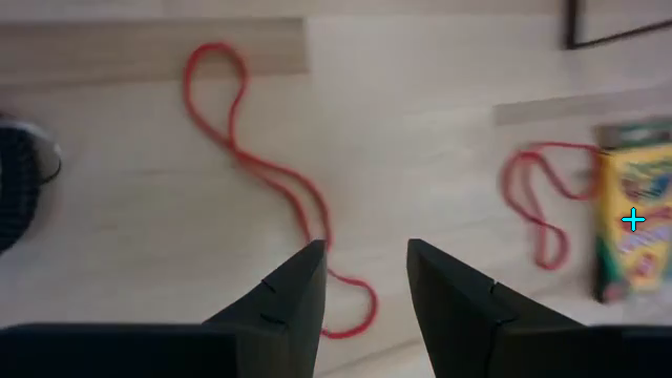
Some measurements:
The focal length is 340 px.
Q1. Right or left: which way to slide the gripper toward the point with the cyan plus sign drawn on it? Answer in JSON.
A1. {"result": "right"}

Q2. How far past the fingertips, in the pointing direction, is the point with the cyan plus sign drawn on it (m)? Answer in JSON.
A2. {"result_m": 0.098}

